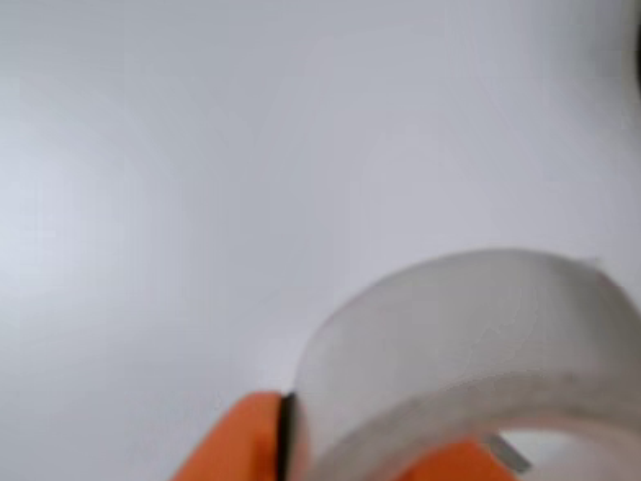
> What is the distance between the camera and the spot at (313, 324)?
About 18.1 cm.
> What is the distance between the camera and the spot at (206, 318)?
About 18.0 cm.
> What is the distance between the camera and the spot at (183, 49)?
About 14.6 cm.
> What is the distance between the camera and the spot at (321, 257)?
About 17.0 cm.
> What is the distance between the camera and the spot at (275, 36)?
About 14.4 cm.
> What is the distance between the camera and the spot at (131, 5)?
About 14.2 cm.
